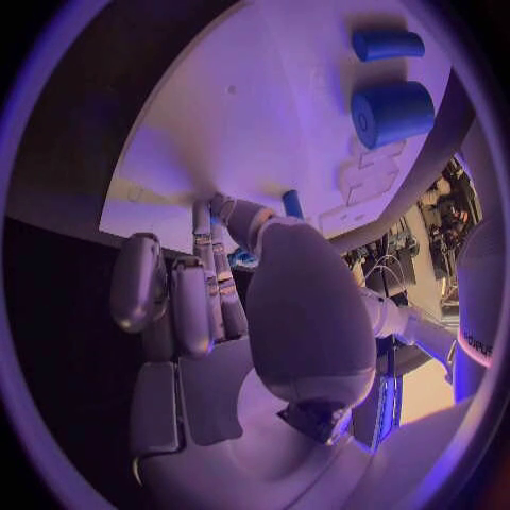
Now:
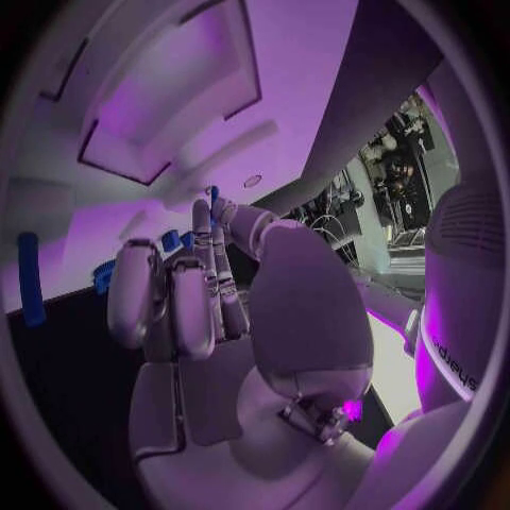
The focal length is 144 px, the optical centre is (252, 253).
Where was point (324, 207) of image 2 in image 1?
[383, 251]
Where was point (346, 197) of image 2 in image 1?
[403, 243]
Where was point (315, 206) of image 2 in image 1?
[376, 248]
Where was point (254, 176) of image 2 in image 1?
[359, 215]
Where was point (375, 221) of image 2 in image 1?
[430, 273]
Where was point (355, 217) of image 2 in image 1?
[410, 265]
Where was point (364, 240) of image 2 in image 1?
[418, 291]
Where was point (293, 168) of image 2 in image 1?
[376, 213]
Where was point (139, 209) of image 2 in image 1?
[313, 216]
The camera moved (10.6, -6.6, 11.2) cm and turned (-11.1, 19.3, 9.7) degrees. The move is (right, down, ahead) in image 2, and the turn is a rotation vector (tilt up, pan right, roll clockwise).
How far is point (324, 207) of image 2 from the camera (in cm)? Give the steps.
Match in image 1: (383, 251)
Lens distortion: too large to triangulate
Estimated depth ≈ 65.2 cm
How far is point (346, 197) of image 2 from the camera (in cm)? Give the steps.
Match in image 1: (403, 243)
Lens distortion: too large to triangulate
Estimated depth ≈ 131.9 cm
